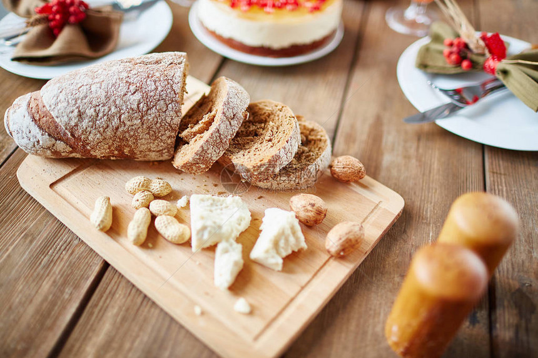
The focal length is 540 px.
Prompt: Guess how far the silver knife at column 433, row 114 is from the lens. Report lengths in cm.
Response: 63.9 cm

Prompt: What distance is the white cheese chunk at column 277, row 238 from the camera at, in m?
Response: 0.487 m

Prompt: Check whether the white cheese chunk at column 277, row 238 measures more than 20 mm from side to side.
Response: Yes

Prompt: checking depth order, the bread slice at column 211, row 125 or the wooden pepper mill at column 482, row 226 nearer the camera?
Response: The wooden pepper mill

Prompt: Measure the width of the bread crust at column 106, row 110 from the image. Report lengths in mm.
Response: 94 mm

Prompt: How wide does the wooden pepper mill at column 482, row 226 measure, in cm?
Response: 5.3 cm

